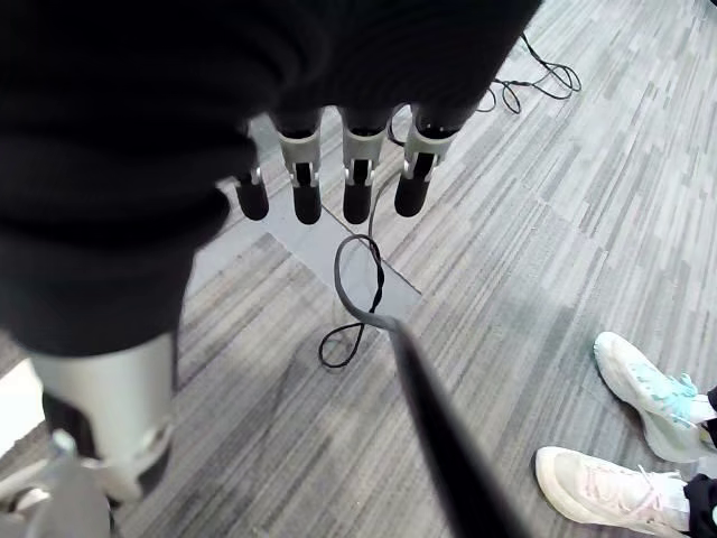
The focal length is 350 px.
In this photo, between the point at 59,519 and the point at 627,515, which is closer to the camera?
the point at 59,519

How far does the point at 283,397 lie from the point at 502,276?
19.45 inches

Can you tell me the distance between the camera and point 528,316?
700 millimetres

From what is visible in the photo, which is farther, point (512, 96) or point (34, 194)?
point (512, 96)

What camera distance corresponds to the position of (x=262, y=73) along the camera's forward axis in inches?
2.44

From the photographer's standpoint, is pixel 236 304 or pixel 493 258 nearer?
pixel 236 304

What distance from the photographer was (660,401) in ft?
2.025

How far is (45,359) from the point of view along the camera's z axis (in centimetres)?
10.3

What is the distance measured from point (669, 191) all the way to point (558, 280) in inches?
21.20

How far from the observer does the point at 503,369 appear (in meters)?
0.640

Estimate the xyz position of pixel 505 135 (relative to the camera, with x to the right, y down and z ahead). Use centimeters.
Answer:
(39.1, -38.8, 88.7)

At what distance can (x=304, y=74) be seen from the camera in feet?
0.225

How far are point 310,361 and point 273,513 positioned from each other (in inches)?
8.17

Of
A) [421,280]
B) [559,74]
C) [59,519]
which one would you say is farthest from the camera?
[559,74]

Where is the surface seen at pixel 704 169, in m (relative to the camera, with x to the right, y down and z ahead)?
(1.058, -0.358, 1.041)

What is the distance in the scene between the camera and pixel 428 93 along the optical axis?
0.081 m

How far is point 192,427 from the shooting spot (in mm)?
482

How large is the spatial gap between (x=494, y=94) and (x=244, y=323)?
879mm

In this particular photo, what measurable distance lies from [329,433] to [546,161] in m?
0.831

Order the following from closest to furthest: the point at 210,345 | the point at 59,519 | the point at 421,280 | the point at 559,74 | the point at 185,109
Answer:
the point at 185,109, the point at 59,519, the point at 210,345, the point at 421,280, the point at 559,74

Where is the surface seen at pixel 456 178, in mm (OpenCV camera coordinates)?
(240, -250, 795)

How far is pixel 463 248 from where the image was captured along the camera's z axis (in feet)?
2.383

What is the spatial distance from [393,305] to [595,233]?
1.858ft
